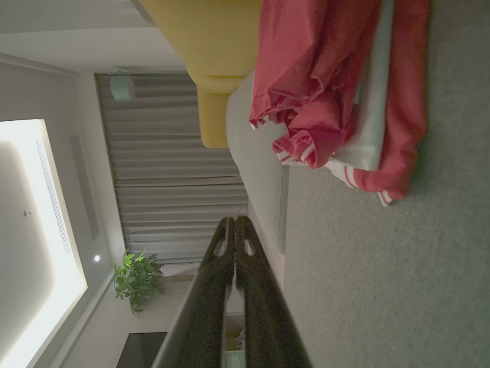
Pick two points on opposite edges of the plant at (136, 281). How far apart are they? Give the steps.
True size ~ 56.2 cm
Endpoints: (116, 283), (158, 279)
Size in pixels = sqrt((158 - 116)**2 + (283 - 279)**2) = 42 px
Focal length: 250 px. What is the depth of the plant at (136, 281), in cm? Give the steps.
Distance from the camera = focal length * true size / size in pixels = 250 * 56.2 / 42 = 334.5 cm
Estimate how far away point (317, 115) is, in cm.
16.2
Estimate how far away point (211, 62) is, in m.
1.04
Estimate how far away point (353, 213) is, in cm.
19.6
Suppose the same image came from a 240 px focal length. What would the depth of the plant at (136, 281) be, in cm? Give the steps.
Distance from the camera = focal length * true size / size in pixels = 240 * 56.2 / 42 = 321.1 cm
